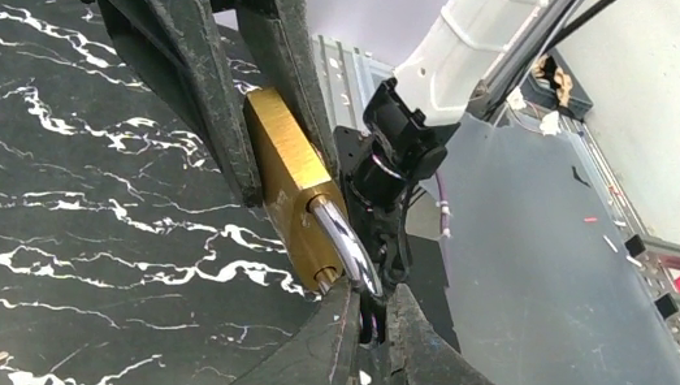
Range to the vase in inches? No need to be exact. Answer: Can't see any vase
Find the silver shackle. Give the pixel, then the depth in inches. Answer: 346,246, 5 inches
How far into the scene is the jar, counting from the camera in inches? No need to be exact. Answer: Not in the image
Can you tell how far the point at 304,135 is from the camera in inches? No need to be exact. Answer: 6 inches
